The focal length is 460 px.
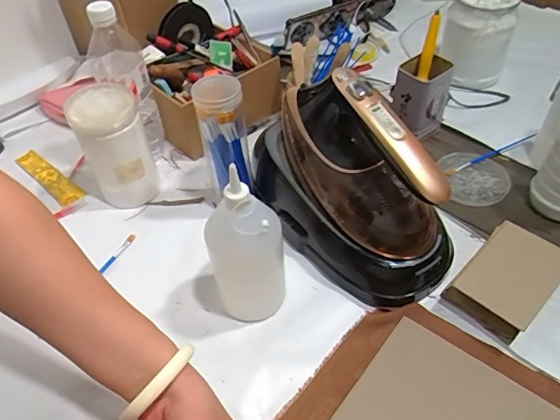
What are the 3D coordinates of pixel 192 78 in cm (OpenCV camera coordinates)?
(-14.2, -21.4, 75.7)

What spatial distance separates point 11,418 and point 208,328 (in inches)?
8.53

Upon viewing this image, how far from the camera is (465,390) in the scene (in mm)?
467

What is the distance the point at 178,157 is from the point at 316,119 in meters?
0.291

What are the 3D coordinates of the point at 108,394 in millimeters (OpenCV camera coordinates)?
(-179, 192, 473)

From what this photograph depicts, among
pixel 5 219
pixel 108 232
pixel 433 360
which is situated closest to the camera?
pixel 5 219

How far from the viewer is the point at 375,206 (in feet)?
1.746

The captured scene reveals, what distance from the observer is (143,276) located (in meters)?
0.627

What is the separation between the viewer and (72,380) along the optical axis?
1.580 ft

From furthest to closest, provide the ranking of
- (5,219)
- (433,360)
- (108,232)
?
(108,232), (433,360), (5,219)

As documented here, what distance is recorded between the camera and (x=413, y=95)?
697mm

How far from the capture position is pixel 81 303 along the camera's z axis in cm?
37.3

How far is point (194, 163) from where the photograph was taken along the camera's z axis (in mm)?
729

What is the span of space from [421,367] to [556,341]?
154mm

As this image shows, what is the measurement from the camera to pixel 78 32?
2.881 ft

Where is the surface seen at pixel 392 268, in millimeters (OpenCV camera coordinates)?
(129, 67, 523)

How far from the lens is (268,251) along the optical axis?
485 millimetres

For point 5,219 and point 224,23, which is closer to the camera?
point 5,219

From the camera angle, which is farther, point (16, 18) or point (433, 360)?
point (16, 18)

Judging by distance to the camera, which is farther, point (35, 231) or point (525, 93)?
point (525, 93)

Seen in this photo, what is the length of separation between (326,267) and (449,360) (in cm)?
17.2

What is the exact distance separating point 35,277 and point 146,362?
0.368 ft

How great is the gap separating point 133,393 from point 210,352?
13.8 cm
